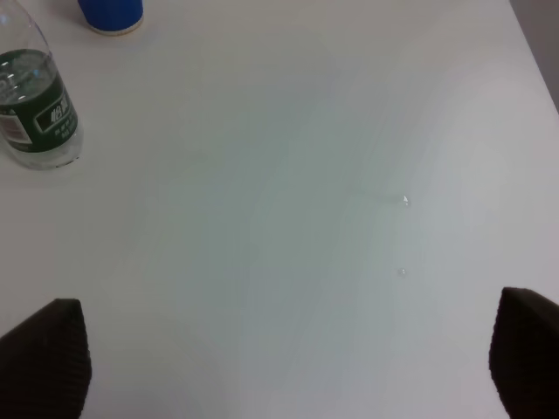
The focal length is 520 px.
**Question:** How far does the bottle at 41,131 sit from the gripper fingertips?
**Answer:** 349 millimeters

**Question:** Which side would I find the dark green label at 37,113 on relative to my fingers, left or right?
**Answer:** left

**Question:** What advance is still needed to bring the fingertips level with the dark green label at 37,113?
**Answer:** 289 millimeters

